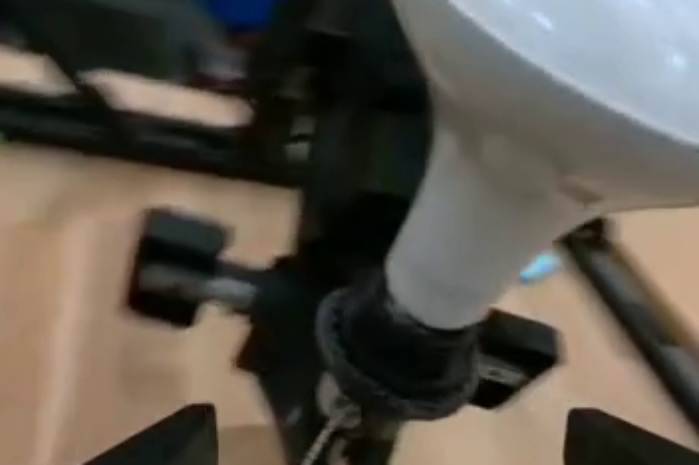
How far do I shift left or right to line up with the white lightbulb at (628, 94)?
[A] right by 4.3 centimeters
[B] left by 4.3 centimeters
[A]
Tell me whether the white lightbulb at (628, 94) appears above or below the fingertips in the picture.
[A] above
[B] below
[A]
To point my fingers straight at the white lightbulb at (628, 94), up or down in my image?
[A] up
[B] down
[A]
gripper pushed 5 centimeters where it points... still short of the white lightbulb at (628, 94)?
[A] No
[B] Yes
[A]
